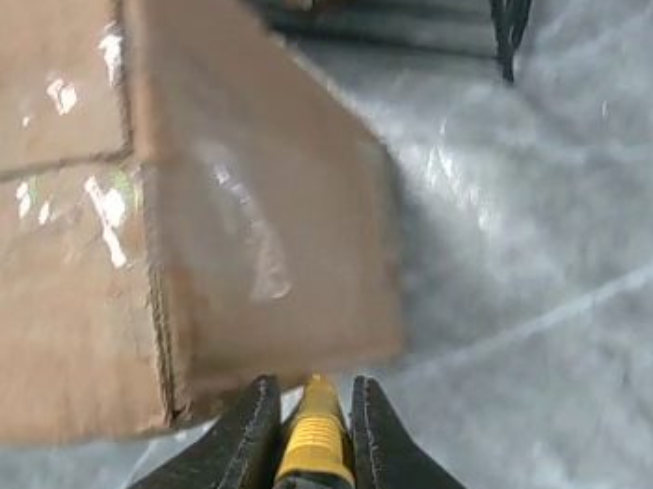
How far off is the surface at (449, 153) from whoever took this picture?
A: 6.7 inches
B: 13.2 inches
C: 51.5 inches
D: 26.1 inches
B
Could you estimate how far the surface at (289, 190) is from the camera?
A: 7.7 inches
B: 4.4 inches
A
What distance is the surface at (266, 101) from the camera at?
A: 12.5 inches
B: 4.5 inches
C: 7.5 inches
C
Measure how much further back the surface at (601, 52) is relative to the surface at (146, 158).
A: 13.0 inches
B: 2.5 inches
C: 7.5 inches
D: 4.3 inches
C
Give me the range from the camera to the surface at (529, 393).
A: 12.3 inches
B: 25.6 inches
A
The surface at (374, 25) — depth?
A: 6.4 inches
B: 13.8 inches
B
